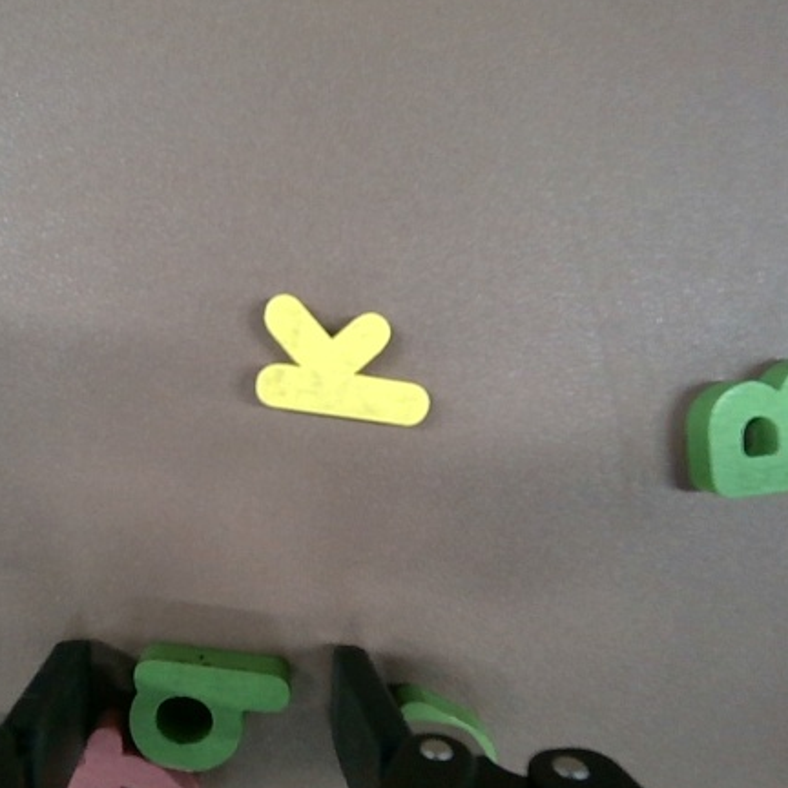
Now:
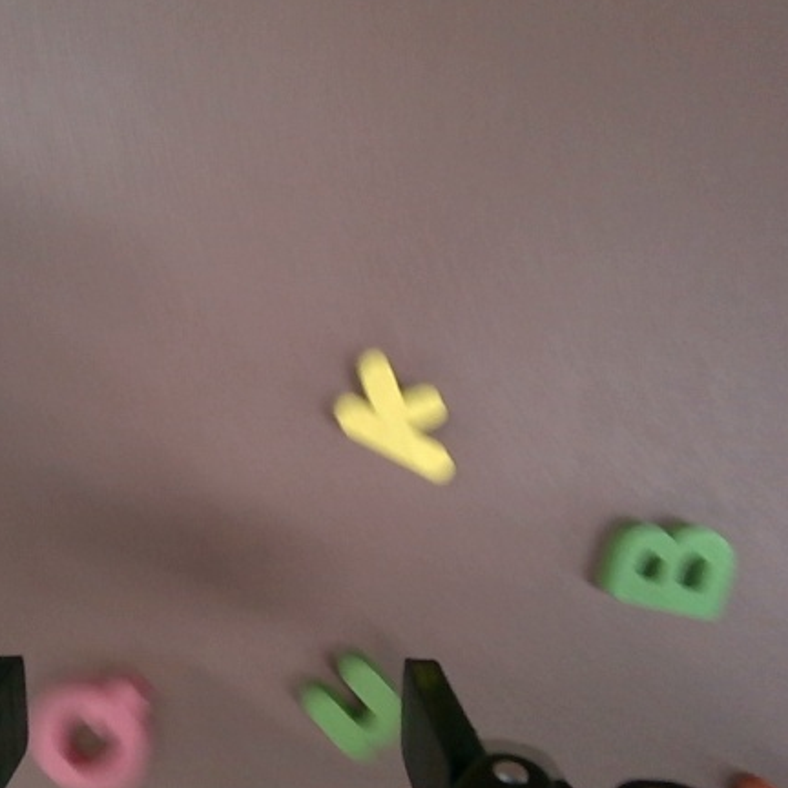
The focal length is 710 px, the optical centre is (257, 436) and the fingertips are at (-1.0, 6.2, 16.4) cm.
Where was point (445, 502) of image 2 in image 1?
[436, 446]
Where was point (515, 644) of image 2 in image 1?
[607, 603]
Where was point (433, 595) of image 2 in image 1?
[469, 575]
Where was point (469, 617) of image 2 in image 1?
[530, 587]
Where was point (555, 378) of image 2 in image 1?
[527, 237]
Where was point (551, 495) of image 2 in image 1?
[580, 389]
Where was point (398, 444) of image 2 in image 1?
[343, 393]
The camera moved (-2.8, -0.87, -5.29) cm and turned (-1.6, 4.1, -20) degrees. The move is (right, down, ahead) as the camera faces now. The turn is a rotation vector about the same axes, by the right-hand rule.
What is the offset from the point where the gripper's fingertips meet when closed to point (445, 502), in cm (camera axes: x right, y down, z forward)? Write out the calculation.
Match in image 1: (436, 446)
Lens distortion: small
Corrected for the turn = (436, 446) rotated by (1.6, -4.1, 20) degrees = (373, 478)
Parallax in x = 373 - 445 = -72 px
Pixels from centre = 373 - 257 = 116 px
Depth = (focal length × move right - pixels from centre × move ahead) / parallax = (710 × (-2.8) - 116 × (-5.29)) / (-72) = (-1988 - (-613.64)) / (-72) = -1374.36 / (-72) = 19.1 cm
Right of the camera = (x - centre x) × depth / focal length = (445 - 257) × 19.1 / 710 = 5.1 cm
Down from the camera = (y - centre y) × depth / focal length = (502 - 436) × 19.1 / 710 = 1.8 cm
From the fingertips = (right, down, depth) - fingertips = (5.1, 1.8, 19.1) - (-1.0, 6.2, 16.4) = (6.1, -4.4, 2.7) cm
Would closing now pinch that exact spot? no
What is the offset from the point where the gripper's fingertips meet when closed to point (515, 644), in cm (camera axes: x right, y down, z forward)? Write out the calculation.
Match in image 1: (607, 603)
Lens distortion: small
Corrected for the turn = (607, 603) rotated by (1.6, -4.1, 20) degrees = (473, 675)
Parallax in x = 473 - 515 = -42 px
Pixels from centre = 473 - 257 = 216 px
Depth = (focal length × move right - pixels from centre × move ahead) / parallax = (710 × (-2.8) - 216 × (-5.29)) / (-42) = (-1988 - (-1142.64)) / (-42) = -845.36 / (-42) = 20.1 cm
Right of the camera = (x - centre x) × depth / focal length = (515 - 257) × 20.1 / 710 = 7.3 cm
Down from the camera = (y - centre y) × depth / focal length = (644 - 436) × 20.1 / 710 = 5.9 cm
From the fingertips = (right, down, depth) - fingertips = (7.3, 5.9, 20.1) - (-1.0, 6.2, 16.4) = (8.3, -0.3, 3.7) cm
Would closing now pinch that exact spot? no
